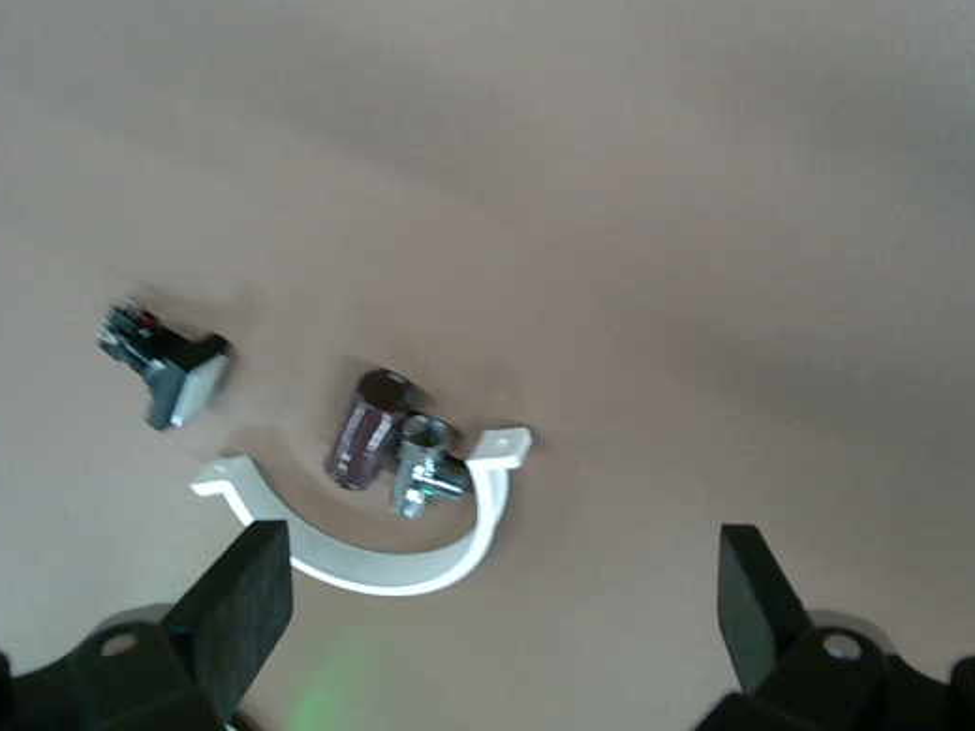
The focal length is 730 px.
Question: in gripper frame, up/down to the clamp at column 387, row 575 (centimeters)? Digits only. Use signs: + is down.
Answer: 12.5

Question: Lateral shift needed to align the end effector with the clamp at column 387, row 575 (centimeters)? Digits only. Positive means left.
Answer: 8.4

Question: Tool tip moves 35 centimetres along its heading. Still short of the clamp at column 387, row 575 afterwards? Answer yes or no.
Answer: No.

